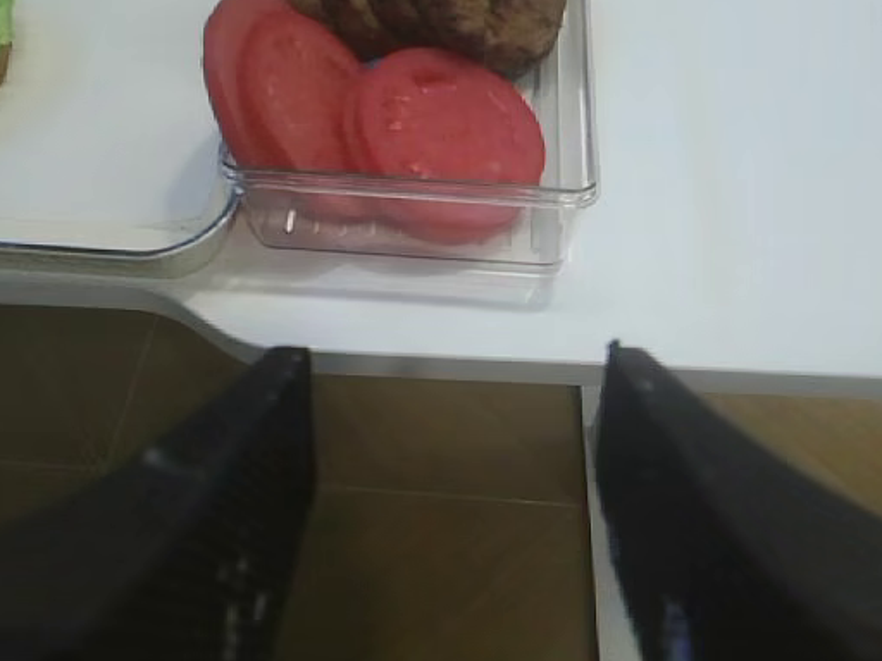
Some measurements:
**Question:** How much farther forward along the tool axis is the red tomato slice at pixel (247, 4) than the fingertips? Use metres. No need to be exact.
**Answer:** 0.22m.

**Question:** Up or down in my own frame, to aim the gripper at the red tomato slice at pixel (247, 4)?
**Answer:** The gripper should go up.

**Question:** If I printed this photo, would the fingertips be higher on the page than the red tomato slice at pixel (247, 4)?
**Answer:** No.

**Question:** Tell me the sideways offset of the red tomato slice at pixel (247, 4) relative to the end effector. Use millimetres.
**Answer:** 78mm to the left, approximately.

